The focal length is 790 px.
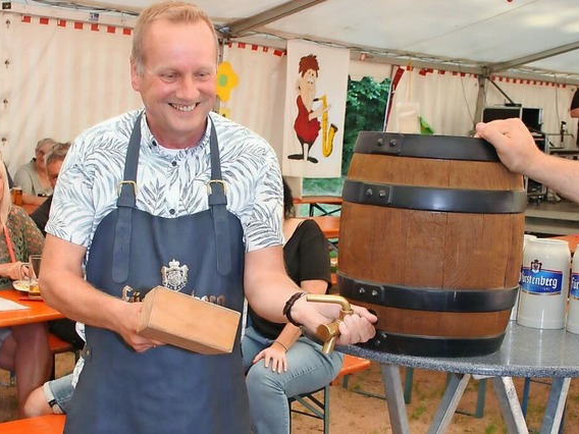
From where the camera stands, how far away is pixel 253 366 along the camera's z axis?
142 inches

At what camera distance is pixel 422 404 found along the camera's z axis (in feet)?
17.0

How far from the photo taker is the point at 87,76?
25.2 ft

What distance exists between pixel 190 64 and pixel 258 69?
23.8 ft

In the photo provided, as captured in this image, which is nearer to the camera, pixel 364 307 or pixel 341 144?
pixel 364 307

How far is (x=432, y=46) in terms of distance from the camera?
10.2 m

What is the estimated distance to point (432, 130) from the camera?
10931mm

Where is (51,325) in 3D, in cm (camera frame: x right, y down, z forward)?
(-133, 60, 441)

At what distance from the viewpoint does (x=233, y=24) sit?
8.27m

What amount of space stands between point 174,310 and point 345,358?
8.25 ft

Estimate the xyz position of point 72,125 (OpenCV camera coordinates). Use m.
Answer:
(-2.10, -0.89, 7.68)

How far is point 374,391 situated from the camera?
5.48m

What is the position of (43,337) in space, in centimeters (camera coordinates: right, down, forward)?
(-126, 62, 406)

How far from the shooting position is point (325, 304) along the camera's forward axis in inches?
70.7

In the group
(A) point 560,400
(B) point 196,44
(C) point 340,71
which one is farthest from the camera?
(C) point 340,71

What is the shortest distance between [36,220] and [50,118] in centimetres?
277

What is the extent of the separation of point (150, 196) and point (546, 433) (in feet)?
4.22

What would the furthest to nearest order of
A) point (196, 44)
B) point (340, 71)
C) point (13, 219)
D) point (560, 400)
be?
point (340, 71), point (13, 219), point (560, 400), point (196, 44)

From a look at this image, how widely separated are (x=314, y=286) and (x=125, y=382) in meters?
1.92

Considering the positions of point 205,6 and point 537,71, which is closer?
point 205,6

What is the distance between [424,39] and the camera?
9.89m

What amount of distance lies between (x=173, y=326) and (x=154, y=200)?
425 mm

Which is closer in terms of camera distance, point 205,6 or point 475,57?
point 205,6
